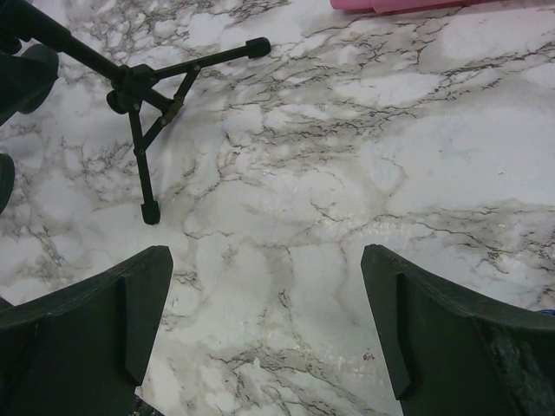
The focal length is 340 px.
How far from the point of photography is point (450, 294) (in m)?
0.088

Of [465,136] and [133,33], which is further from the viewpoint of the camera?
[133,33]

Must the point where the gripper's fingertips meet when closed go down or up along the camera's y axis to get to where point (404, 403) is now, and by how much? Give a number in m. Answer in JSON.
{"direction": "down", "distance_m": 0.040}

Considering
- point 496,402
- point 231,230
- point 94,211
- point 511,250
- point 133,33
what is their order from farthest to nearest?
1. point 133,33
2. point 94,211
3. point 231,230
4. point 511,250
5. point 496,402

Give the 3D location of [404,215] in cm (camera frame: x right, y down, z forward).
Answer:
(8.2, 0.4, 22.3)

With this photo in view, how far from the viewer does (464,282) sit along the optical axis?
0.199 m

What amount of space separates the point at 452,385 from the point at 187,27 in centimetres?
40.7

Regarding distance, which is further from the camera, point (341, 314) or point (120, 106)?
point (120, 106)

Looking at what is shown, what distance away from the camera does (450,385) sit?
7.5 cm

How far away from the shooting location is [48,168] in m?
0.446

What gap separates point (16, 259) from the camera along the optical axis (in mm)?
438

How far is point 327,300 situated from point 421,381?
14.6 centimetres

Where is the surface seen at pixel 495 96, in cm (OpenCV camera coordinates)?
(13.6, -7.1, 21.2)

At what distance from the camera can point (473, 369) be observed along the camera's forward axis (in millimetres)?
66

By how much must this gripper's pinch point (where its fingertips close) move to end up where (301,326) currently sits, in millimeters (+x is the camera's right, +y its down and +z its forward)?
(21, 62, 91)

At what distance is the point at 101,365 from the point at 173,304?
21.5 centimetres

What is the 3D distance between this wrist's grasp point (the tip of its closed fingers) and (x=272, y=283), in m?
0.114

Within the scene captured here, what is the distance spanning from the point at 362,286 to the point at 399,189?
69 millimetres

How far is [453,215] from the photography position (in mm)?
209

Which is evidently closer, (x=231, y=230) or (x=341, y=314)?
(x=341, y=314)

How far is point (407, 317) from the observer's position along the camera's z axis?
0.100m

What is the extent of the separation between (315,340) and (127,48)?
40.6 cm

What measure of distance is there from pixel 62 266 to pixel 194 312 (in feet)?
0.672

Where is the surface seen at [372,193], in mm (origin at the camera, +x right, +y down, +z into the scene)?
(64, -11, 236)

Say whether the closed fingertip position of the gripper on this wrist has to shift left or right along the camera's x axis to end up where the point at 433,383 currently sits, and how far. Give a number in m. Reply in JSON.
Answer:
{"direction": "right", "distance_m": 0.044}

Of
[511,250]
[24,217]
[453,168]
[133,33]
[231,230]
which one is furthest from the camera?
[24,217]

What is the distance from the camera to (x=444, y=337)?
0.077 metres
